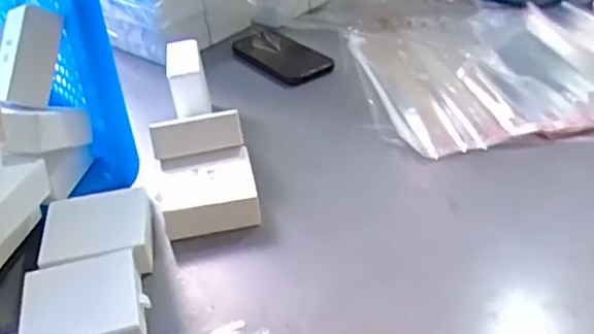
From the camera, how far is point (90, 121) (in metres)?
0.633

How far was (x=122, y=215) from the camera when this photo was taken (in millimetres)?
596

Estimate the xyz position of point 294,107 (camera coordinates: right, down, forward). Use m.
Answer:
(-0.003, -0.076, 0.800)

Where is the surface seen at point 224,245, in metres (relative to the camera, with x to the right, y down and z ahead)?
(-0.069, 0.075, 0.597)

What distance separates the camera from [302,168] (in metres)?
0.699

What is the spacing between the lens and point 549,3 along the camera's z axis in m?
1.006

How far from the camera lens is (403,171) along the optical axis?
674 mm

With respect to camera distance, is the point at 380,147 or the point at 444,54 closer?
the point at 380,147

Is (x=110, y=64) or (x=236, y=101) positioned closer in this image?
(x=110, y=64)

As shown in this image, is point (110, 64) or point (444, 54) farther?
point (444, 54)

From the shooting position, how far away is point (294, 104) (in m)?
0.810

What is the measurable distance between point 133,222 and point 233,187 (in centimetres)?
10.0

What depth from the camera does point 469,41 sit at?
88.8 cm

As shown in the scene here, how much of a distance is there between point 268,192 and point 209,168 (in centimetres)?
7.0

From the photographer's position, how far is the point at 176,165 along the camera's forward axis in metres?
0.650

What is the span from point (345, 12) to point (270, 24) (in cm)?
12.8

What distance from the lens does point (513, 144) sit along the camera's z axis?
0.696 meters

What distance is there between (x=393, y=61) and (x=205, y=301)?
48.2 centimetres

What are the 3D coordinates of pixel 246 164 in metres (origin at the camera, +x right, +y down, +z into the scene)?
(-0.052, -0.003, 0.651)

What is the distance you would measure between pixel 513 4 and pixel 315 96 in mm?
391

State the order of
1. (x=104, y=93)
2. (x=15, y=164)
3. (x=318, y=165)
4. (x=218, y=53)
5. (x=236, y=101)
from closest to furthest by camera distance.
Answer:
(x=15, y=164), (x=104, y=93), (x=318, y=165), (x=236, y=101), (x=218, y=53)

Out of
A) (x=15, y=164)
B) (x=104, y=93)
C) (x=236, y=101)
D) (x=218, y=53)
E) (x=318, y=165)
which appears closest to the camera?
(x=15, y=164)

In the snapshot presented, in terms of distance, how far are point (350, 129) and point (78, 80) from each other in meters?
0.311
